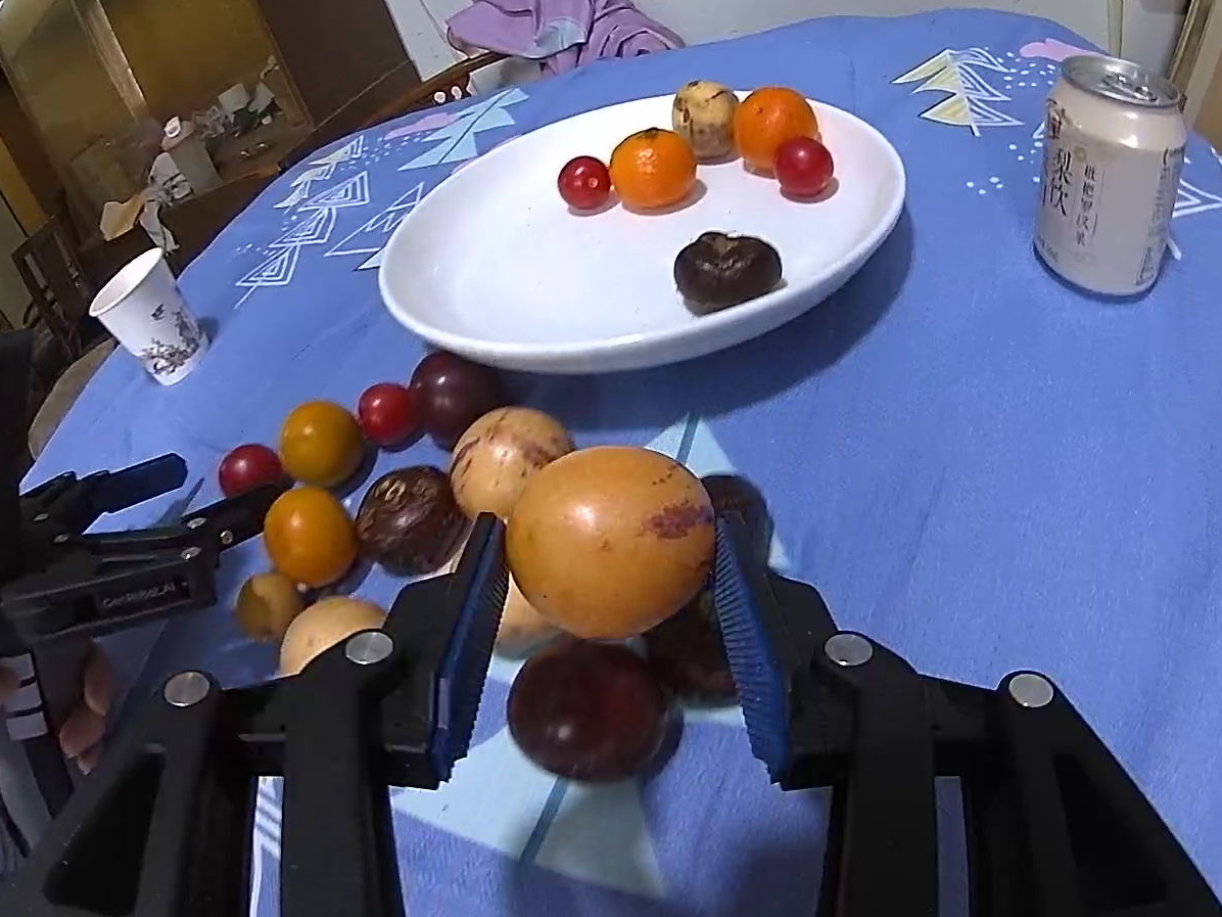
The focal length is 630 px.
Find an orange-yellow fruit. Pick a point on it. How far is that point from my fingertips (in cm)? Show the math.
Where the fingertips would meet: at (616, 544), depth ≈ 12.9 cm
Orange-yellow fruit: at (610, 534), depth ≈ 11.1 cm
Ahead = object depth − fingertip depth = 11.1 − 12.9 = -1.8 cm
Right of the fingertips ≈ -0.1 cm
Down from the fingertips ≈ -0.7 cm
Distance = √(ahead² + right² + down²) = √((-1.8)² + (-0.1)² + (-0.7)²) = 1.9 cm
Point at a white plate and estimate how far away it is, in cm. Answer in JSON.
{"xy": [514, 280], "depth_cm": 31.0}
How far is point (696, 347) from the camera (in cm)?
20.5
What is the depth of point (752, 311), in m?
0.198
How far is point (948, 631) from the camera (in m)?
0.146
